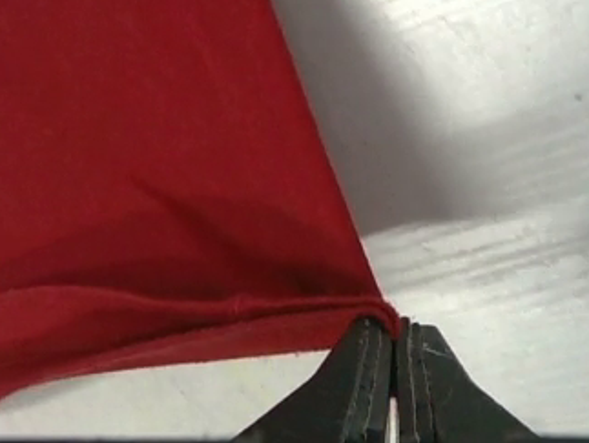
Can you measure the spot at (564, 365) to the spot at (502, 15), in centimeters? Around 9.5 centimeters.
At what distance from the camera does the spot at (307, 57) appear, in centimeters? Around 19.6 centimeters.
The spot at (219, 59) and the spot at (72, 296): distance, in centimeters? Around 10.4 centimeters.
Along the viewing direction, how far away is the spot at (564, 365), in centimeters? Around 18.9 centimeters.
How much distance separates the camera from the spot at (502, 15), in centimeters? Around 16.5 centimeters.
